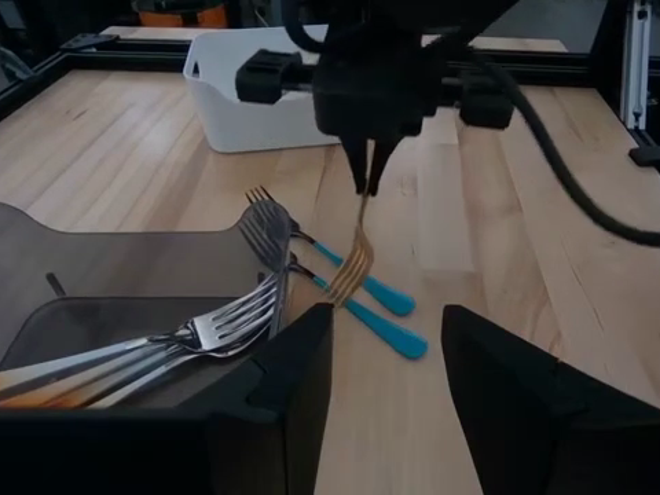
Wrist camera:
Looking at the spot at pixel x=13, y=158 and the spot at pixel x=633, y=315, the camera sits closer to the spot at pixel x=633, y=315.
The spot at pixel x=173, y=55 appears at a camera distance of 62.7 cm.
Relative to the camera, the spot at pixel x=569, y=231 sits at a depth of 36.3 cm.
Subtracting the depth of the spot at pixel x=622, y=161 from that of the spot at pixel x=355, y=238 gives -7.7 cm.
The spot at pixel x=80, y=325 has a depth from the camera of 30.5 cm.
